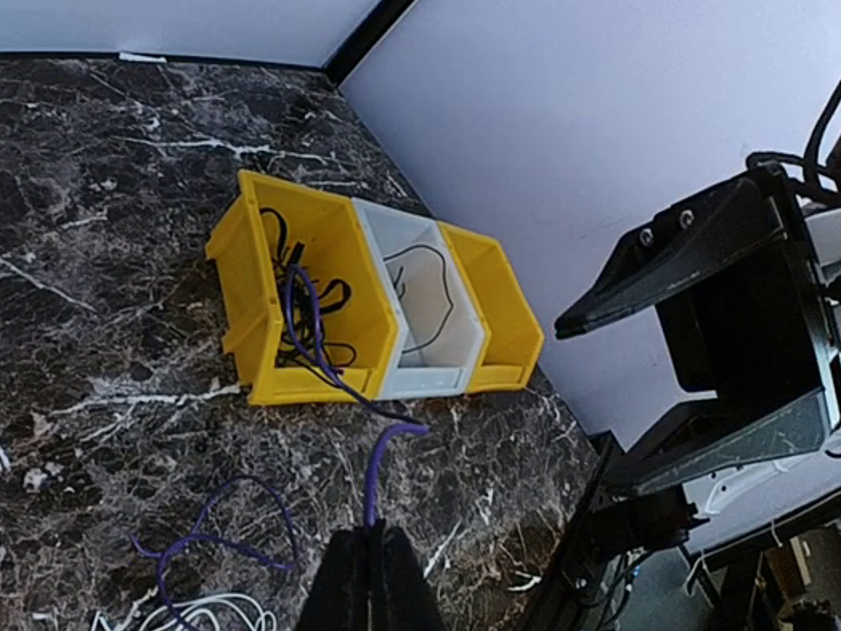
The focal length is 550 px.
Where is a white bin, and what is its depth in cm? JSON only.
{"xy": [440, 344], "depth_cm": 53.0}
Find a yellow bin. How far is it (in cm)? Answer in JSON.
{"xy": [511, 325], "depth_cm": 62.5}
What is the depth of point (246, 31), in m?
0.684
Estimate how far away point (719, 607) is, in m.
0.630
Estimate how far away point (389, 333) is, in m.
0.440
